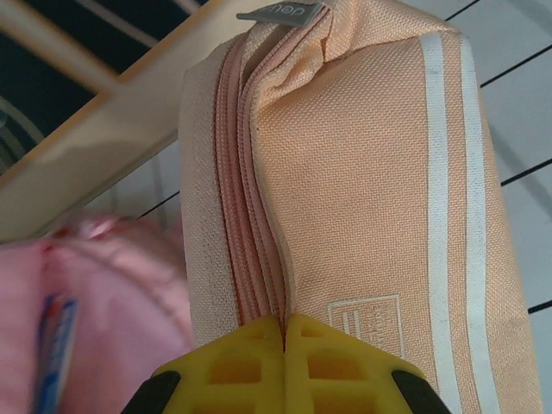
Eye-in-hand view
the peach pouch seen at (x=362, y=172) z distance from camera (mm): 120
closest to lens, the spot at (x=119, y=213) or the spot at (x=319, y=105): spot at (x=319, y=105)
depth reading for the spot at (x=452, y=275) (mm): 126
farther item, the spot at (x=165, y=367) vs the spot at (x=342, y=250): spot at (x=342, y=250)
